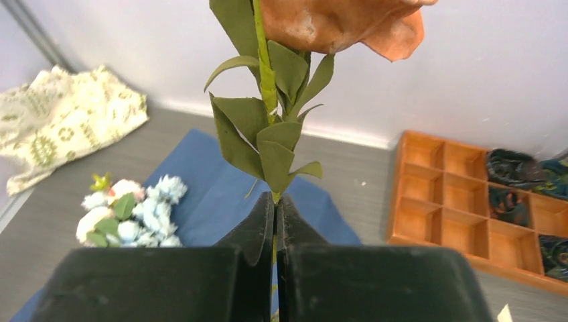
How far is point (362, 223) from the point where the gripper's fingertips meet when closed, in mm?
487

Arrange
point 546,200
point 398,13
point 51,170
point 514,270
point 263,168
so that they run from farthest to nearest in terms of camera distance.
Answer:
point 51,170 → point 546,200 → point 514,270 → point 263,168 → point 398,13

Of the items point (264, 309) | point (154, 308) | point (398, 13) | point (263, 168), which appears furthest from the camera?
point (263, 168)

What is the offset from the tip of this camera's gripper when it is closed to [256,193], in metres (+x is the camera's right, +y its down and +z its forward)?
(-0.048, 0.044, 0.477)

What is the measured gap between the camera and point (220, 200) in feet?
2.02

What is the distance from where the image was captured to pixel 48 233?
578 mm

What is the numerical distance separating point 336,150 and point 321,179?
3.49 inches

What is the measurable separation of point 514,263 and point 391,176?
274 mm

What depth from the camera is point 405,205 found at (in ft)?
1.95

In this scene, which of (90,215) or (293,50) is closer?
(293,50)

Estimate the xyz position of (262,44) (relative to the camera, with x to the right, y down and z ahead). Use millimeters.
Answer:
(-6, -39, 94)

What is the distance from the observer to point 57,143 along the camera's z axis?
0.62 meters

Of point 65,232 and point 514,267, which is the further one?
point 65,232

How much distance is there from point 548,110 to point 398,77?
287 mm

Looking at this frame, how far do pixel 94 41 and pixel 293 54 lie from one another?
73.5 cm

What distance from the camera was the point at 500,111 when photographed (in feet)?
1.85

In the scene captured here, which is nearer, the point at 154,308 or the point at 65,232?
the point at 154,308

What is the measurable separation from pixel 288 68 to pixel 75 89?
76.8 cm

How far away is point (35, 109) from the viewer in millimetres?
624

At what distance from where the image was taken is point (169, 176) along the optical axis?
64.6 cm

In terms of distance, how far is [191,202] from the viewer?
2.011ft

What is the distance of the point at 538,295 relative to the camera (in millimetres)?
521

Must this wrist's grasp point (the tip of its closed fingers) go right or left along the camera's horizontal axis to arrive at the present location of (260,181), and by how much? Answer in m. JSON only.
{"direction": "left", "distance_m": 0.042}

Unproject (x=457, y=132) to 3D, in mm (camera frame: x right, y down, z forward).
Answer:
(389, -71, 634)

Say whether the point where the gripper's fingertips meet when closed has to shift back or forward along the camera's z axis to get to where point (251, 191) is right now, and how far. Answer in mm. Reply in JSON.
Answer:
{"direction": "forward", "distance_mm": 479}

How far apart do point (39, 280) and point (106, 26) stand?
517 mm

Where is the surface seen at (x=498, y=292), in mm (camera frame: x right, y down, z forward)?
(399, 234, 524)
